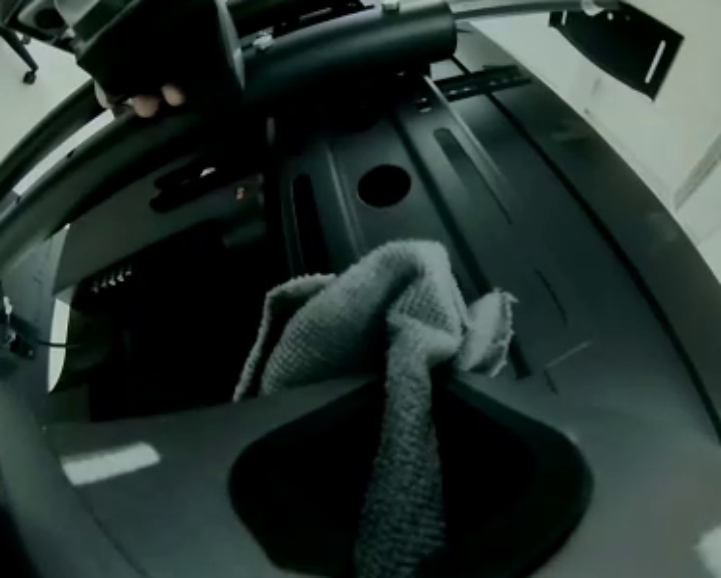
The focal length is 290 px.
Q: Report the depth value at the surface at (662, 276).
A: 170 mm
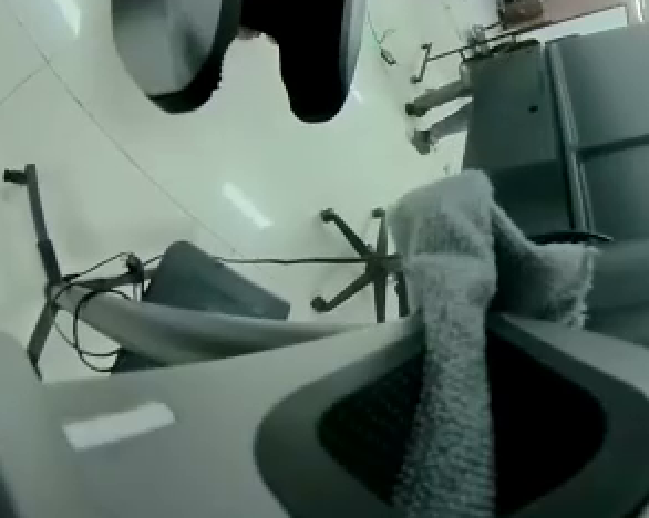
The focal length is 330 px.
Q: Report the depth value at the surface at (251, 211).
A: 1392 mm
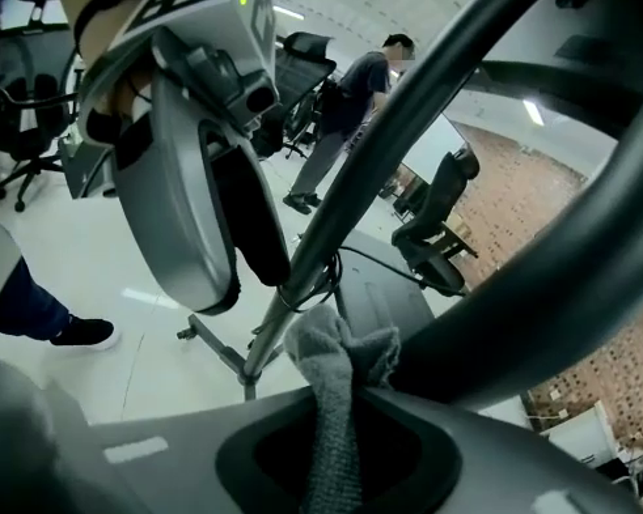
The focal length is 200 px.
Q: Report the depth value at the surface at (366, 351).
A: 101 mm
